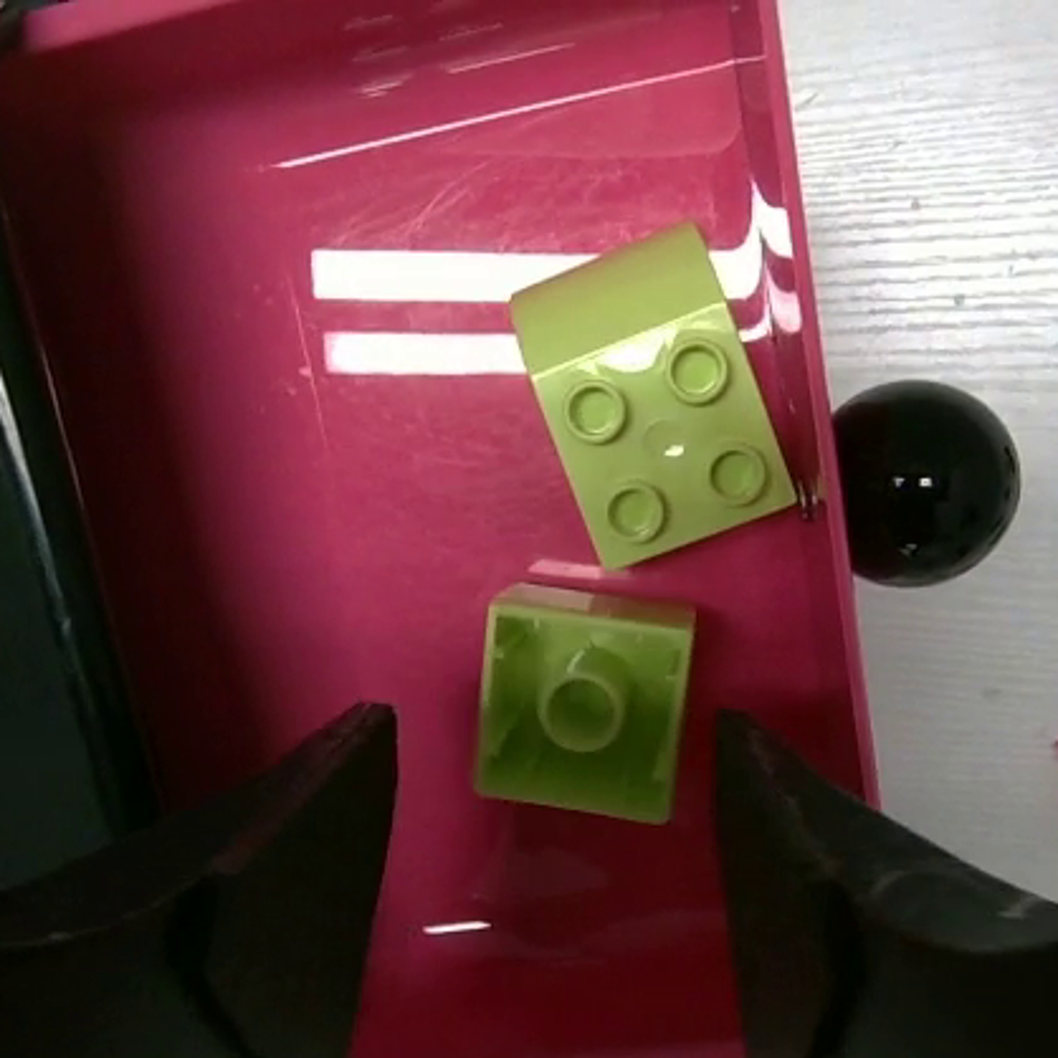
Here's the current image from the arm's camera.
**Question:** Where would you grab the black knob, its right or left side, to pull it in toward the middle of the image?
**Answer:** left

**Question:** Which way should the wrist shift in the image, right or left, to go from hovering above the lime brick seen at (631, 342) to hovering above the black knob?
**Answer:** right

